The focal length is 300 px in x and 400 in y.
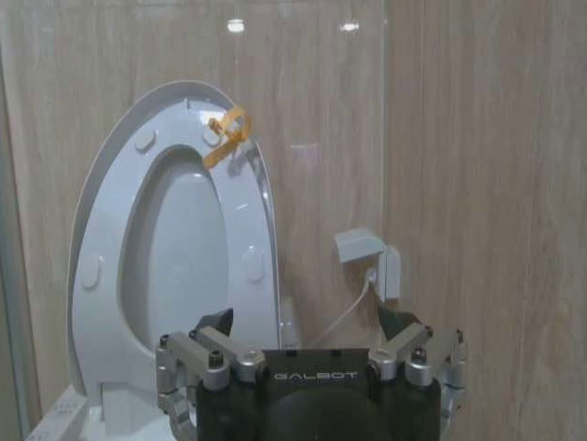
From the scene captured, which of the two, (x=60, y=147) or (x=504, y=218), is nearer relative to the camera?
(x=504, y=218)

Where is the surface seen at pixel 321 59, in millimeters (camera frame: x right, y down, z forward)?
(81, -338, 848)

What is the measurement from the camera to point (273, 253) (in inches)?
21.17

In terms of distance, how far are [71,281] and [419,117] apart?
71.2 cm

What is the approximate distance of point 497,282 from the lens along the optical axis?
39.7 cm

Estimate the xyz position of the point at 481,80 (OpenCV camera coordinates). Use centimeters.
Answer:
(27.0, -15.0, 43.0)

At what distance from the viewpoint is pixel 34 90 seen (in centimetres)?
85.1

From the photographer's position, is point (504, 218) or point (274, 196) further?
point (274, 196)

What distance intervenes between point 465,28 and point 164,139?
0.536 meters

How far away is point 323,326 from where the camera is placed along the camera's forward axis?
0.909 meters

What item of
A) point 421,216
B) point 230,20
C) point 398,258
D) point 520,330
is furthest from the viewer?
point 230,20

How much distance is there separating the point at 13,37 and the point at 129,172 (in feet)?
2.002

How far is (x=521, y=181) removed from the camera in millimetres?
354

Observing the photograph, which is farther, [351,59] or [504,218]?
[351,59]

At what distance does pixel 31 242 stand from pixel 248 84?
2.366 feet

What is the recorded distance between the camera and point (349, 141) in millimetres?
870

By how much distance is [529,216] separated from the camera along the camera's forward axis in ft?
1.126

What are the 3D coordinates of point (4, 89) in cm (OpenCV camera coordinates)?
(-79.9, -27.2, 85.0)

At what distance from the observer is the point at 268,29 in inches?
33.02

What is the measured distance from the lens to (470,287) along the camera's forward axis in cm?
45.4

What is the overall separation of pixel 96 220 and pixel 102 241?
34mm

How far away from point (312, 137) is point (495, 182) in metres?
0.533

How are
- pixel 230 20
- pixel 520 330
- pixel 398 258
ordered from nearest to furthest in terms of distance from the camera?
pixel 520 330
pixel 398 258
pixel 230 20
